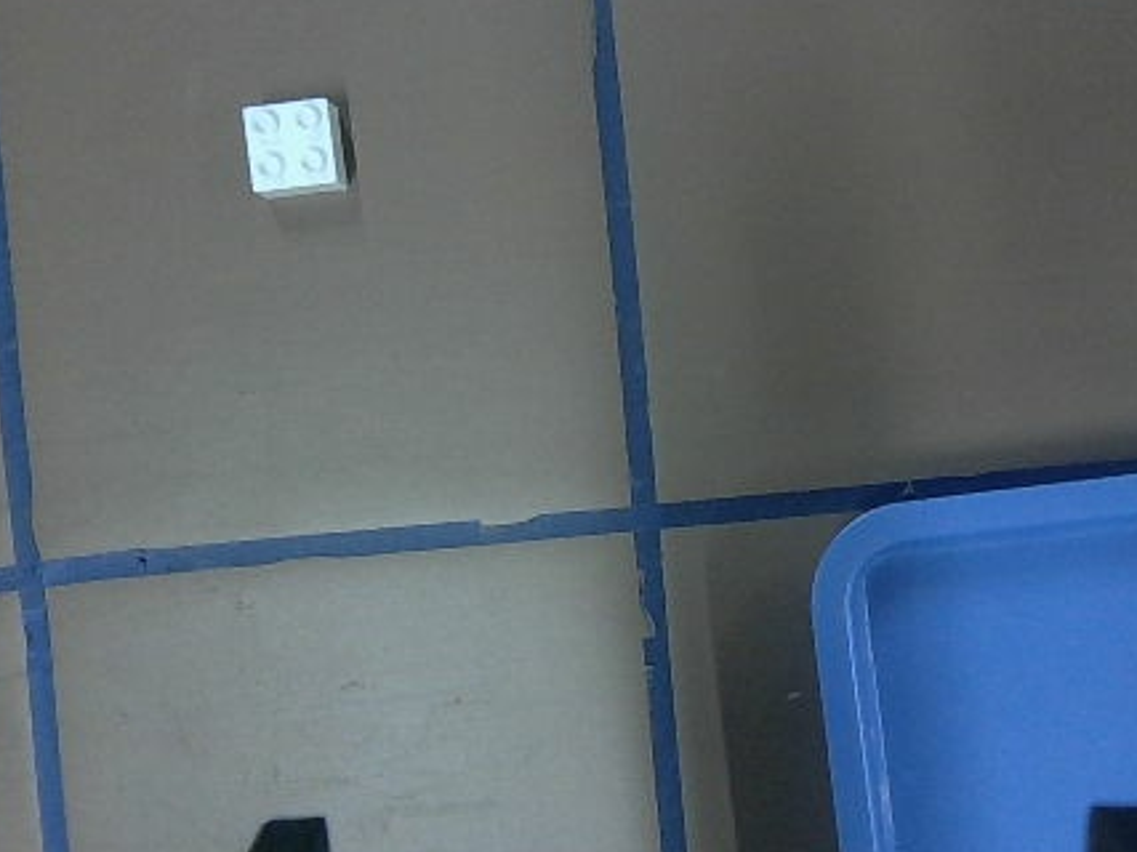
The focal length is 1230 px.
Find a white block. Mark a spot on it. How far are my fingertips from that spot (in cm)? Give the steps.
Where the fingertips would meet: pixel (699, 839), depth ≈ 16.0 cm
White block: pixel (291, 137), depth ≈ 45.8 cm
Forward = object depth − fingertip depth = 45.8 − 16.0 = 29.8 cm
Right of the fingertips ≈ -12.8 cm
Down from the fingertips ≈ -15.4 cm
Total distance = √(forward² + right² + down²) = √(29.8² + (-12.8)² + (-15.4)²) = 35.9 cm
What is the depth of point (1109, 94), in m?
0.474
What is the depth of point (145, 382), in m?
0.478
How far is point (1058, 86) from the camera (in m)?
0.475
